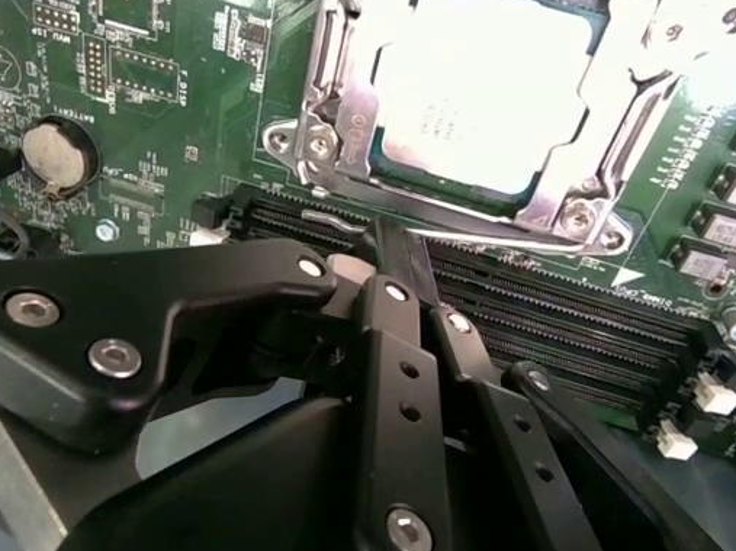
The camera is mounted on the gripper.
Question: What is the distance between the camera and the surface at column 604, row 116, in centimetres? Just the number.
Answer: 14

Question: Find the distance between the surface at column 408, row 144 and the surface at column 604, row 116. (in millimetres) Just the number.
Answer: 46

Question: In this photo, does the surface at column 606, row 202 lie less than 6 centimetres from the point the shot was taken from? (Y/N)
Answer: N

